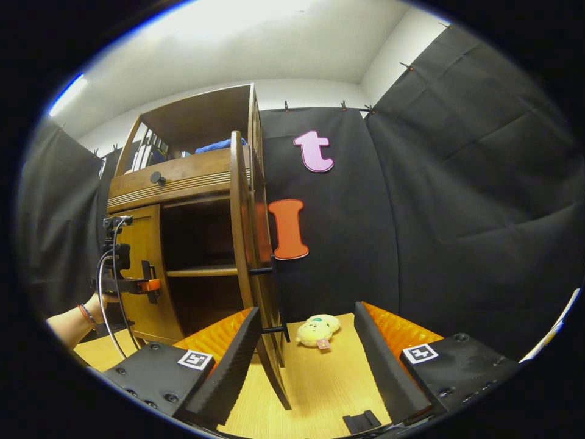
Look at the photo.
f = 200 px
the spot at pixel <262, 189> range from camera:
79.8 cm
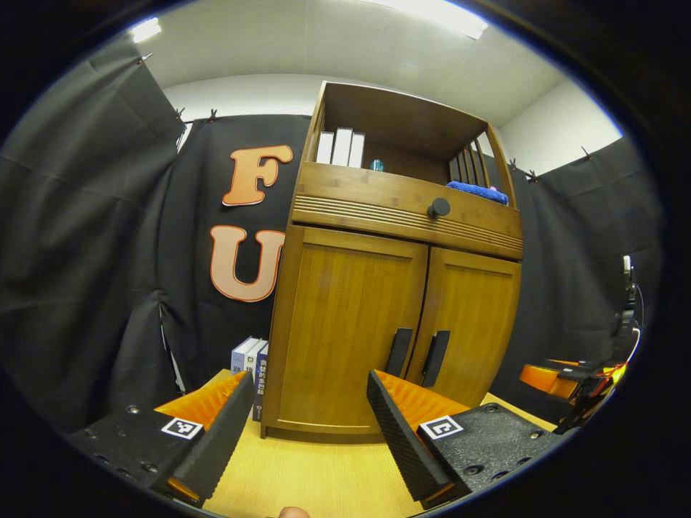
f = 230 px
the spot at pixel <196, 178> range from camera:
78.8 cm
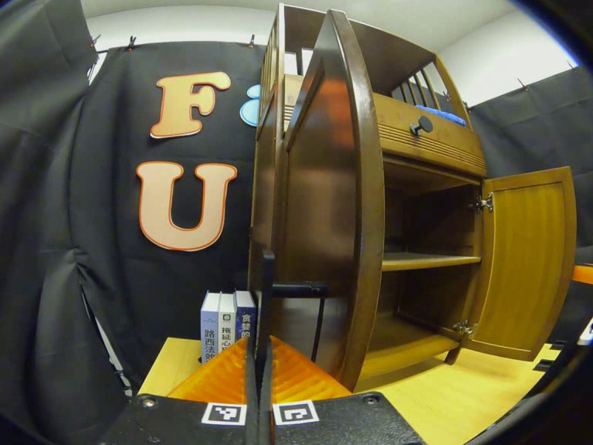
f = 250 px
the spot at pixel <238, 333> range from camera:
43.5 cm
